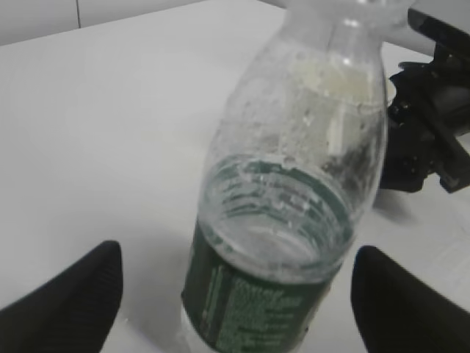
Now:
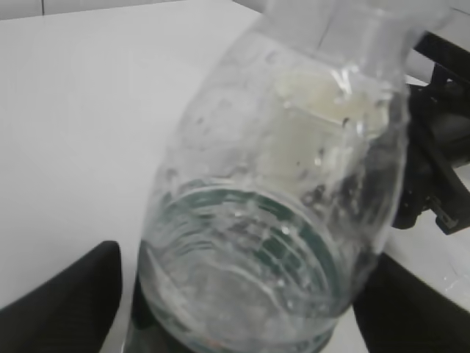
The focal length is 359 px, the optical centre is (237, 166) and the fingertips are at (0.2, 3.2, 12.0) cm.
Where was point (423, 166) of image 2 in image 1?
[425, 133]
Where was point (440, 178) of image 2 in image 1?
[442, 143]
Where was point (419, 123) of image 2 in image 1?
[421, 96]
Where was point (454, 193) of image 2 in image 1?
[454, 155]
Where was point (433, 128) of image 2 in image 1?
[434, 99]
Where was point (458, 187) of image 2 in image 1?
[458, 150]
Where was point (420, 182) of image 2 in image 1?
[424, 148]
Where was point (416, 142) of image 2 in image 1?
[419, 112]
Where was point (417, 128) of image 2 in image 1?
[420, 100]
